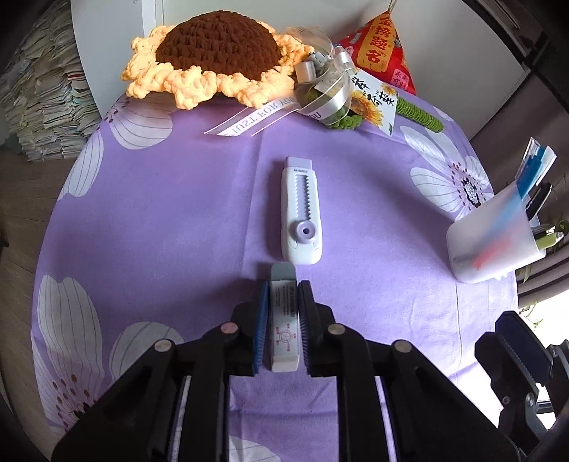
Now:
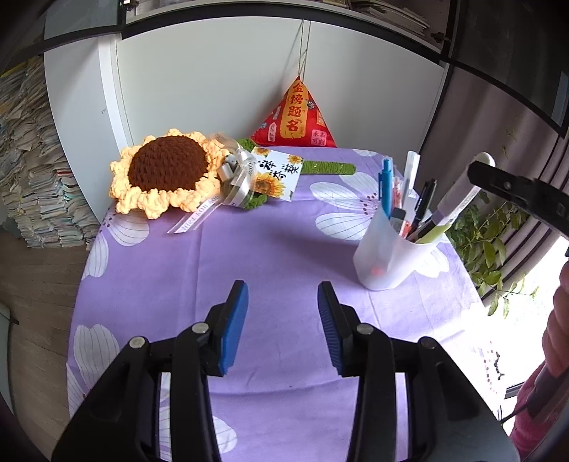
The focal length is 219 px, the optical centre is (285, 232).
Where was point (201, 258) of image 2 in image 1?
[258, 183]
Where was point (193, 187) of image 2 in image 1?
[257, 78]
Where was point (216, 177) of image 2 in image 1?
[291, 75]
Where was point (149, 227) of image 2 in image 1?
[173, 124]
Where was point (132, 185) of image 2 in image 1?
[159, 62]
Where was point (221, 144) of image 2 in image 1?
[302, 40]
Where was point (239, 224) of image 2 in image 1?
[318, 146]
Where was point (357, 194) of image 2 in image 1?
[445, 157]
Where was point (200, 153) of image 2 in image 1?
[272, 41]
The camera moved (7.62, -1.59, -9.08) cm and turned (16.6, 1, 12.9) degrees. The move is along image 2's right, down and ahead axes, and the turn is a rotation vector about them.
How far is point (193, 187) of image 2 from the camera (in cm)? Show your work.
Match in image 1: (257, 78)
Lens distortion: too large to triangulate
Estimated depth ≈ 28.2 cm
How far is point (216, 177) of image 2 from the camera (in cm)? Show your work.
Match in image 1: (291, 75)
Lens distortion: too large to triangulate
Estimated depth ≈ 31.3 cm
